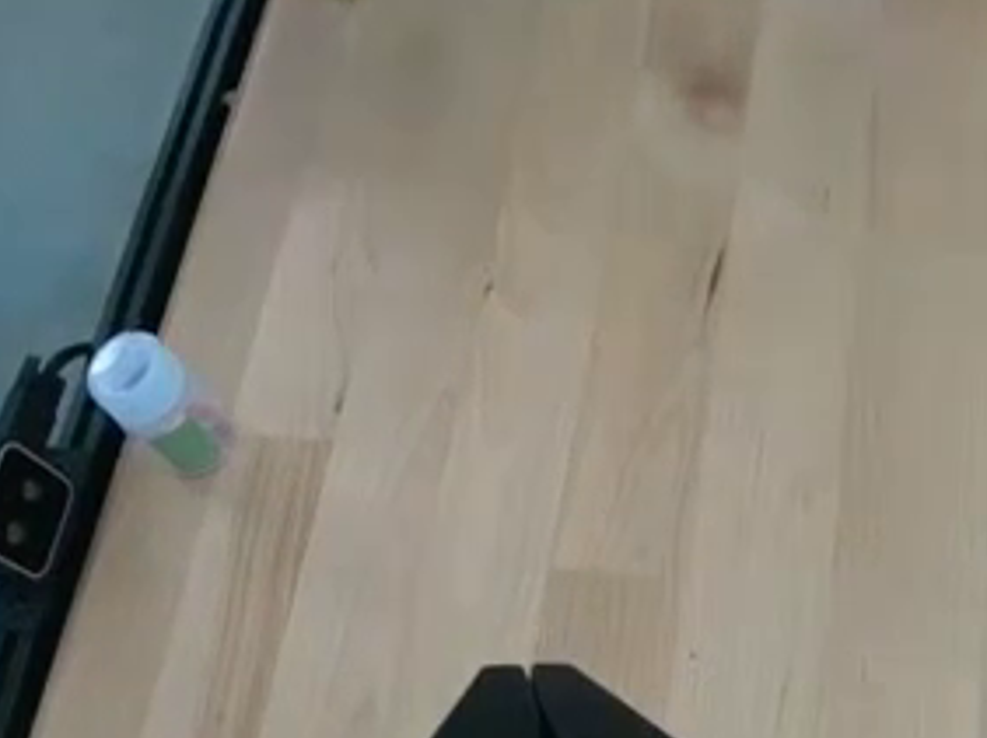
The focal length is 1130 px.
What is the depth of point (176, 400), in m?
0.42
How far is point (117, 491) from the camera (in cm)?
47.3
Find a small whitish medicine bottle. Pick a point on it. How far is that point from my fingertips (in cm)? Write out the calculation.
Where the fingertips would meet: pixel (534, 708), depth ≈ 10.9 cm
Small whitish medicine bottle: pixel (145, 389), depth ≈ 41.7 cm
Ahead = object depth - fingertip depth = 41.7 - 10.9 = 30.8 cm
Right of the fingertips ≈ -11.4 cm
Down from the fingertips ≈ -6.5 cm
Straight-line distance = √(ahead² + right² + down²) = √(30.8² + (-11.4)² + (-6.5)²) = 33.5 cm
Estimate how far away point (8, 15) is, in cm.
194.7
